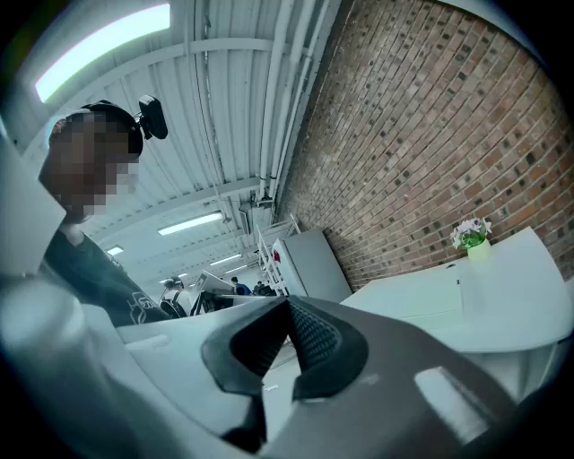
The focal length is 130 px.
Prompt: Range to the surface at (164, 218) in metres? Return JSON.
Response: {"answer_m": 2.15}

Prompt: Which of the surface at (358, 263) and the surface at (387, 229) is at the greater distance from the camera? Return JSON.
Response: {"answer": "surface at (358, 263)"}

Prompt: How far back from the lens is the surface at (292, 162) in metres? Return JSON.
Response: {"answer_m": 1.87}

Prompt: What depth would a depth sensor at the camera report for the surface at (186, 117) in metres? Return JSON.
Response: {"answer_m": 1.04}

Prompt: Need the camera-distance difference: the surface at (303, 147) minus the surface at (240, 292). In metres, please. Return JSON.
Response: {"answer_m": 1.27}

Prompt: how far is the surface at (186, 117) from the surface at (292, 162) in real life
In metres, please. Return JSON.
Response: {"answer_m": 1.49}

